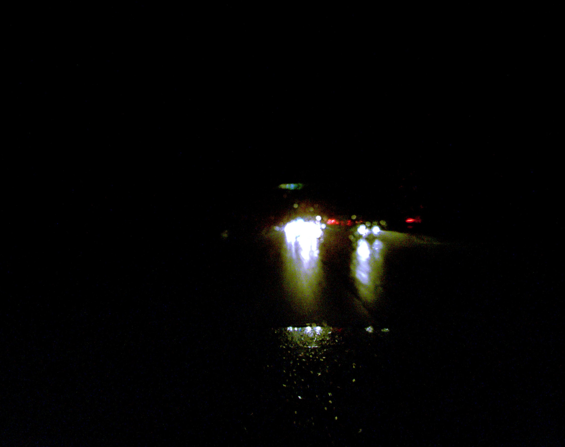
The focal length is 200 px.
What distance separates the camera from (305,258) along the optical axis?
9.35 meters

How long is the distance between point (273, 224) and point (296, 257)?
48472mm

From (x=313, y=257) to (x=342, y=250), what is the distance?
2.56 meters

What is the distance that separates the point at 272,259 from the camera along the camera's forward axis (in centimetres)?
935

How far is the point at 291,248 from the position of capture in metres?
12.9

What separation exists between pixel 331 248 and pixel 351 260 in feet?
12.4

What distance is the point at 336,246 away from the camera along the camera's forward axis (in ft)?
44.2

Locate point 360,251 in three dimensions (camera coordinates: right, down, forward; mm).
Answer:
(4238, 1436, 10944)

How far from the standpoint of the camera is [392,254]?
31.3 feet

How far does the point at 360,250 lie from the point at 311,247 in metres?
3.18

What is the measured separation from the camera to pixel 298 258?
9414 millimetres

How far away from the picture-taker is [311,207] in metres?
2.85

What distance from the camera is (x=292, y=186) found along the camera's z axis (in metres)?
20.5

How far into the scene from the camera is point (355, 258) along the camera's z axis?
29.1 feet

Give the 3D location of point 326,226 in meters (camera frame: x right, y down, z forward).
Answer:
(12.54, 0.31, 57.41)

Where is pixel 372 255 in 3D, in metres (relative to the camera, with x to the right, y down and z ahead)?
(4.30, 1.41, 9.62)
